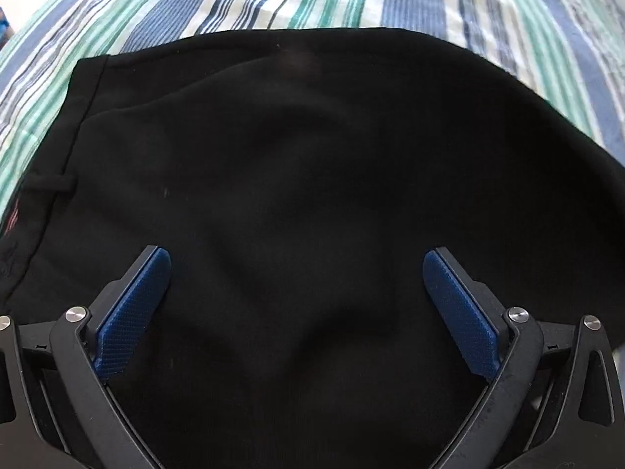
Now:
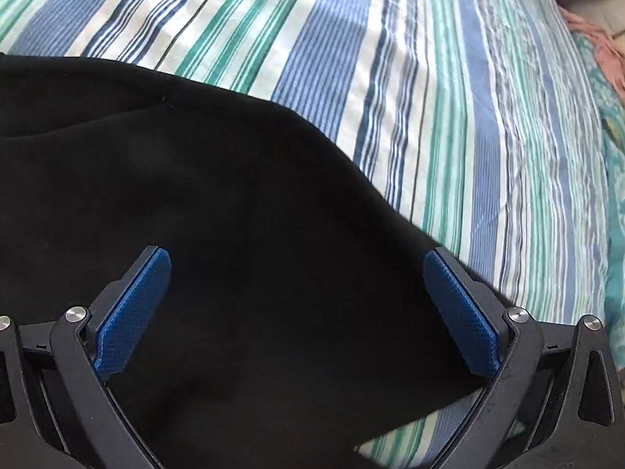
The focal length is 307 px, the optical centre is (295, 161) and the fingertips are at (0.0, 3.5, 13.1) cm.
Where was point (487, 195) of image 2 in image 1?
[605, 109]
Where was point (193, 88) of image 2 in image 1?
[304, 38]
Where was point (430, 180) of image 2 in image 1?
[550, 96]
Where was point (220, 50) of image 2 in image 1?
[319, 15]
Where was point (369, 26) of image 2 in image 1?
out of view
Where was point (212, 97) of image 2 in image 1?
[323, 41]
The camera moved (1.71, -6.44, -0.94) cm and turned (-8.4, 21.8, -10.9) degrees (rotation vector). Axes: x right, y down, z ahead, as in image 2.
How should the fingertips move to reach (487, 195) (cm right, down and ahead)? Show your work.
Match in image 1: (605, 109)
Lens distortion: large, but it has little effect on this depth
Corrected for the turn = (605, 109) rotated by (8.4, -21.8, 10.9) degrees = (439, 117)
Disparity in y = 117 − 195 = -78 px
Pixels from centre = 117 − 161 = -44 px
Depth = (focal length × move down − pixels from centre × move ahead) / disparity = (307 × (-6.44) − (-44) × (-0.94)) / (-78) = (-1977.08 − 41.36) / (-78) = -2018.44 / (-78) = 25.9 cm
Right of the camera ≈ 19.0 cm
Down from the camera ≈ 3.3 cm
Offset = (right, down, depth) − fingertips = (19.0, 3.3, 25.9) − (0.0, 3.5, 13.1) = (19.0, -0.2, 12.8) cm
Would closing now pinch that exact spot? no
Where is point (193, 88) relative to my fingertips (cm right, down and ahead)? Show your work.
Match in image 1: (304, 38)
Lens distortion: small
Corrected for the turn = (304, 38) rotated by (8.4, -21.8, 10.9) degrees = (211, -34)
Disparity in y = -34 − 88 = -122 px
Pixels from centre = -34 − 161 = -195 px
Depth = (focal length × move down − pixels from centre × move ahead) / disparity = (307 × (-6.44) − (-195) × (-0.94)) / (-122) = (-1977.08 − 183.3) / (-122) = -2160.38 / (-122) = 17.7 cm
Right of the camera ≈ -6.3 cm
Down from the camera ≈ -4.5 cm
Offset = (right, down, depth) − fingertips = (-6.3, -4.5, 17.7) − (0.0, 3.5, 13.1) = (-6.3, -8.0, 4.6) cm
Would closing now pinch that exact spot? no
